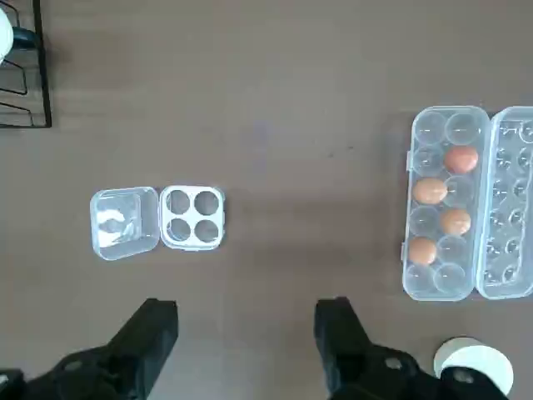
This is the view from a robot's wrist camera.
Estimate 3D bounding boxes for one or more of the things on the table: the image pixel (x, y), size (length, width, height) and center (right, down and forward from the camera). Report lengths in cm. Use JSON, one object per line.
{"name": "small white egg container", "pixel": [125, 222], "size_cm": [16.6, 10.3, 11.6], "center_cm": [-15.3, 3.2, 49.5]}
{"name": "clear plastic egg carton", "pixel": [191, 217], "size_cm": [10.3, 10.2, 3.2], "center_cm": [-11.8, 2.7, 53.5]}
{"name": "clear plastic egg carton", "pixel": [449, 275], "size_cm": [30.2, 11.8, 3.1], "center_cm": [27.9, 0.9, 50.9]}

